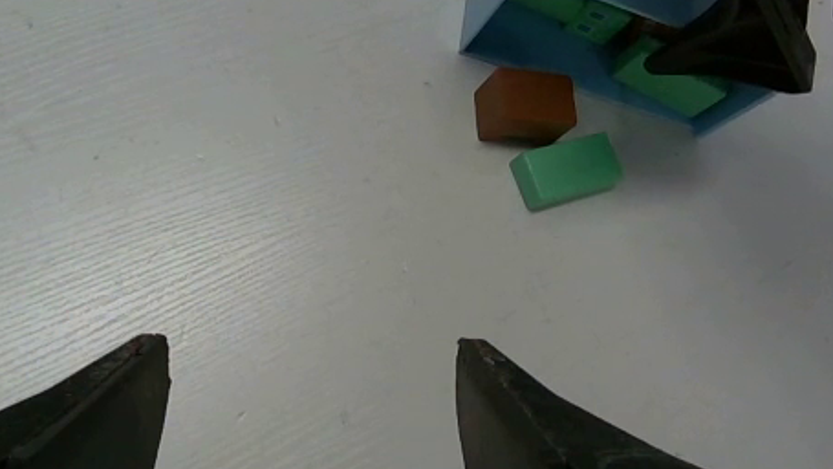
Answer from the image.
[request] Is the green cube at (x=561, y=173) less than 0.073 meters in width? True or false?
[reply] true
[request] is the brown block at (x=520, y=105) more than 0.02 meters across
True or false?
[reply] true
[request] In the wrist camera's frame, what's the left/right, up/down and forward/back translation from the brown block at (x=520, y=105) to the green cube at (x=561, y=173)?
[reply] right by 0.026 meters; down by 0.033 meters; forward by 0.015 meters
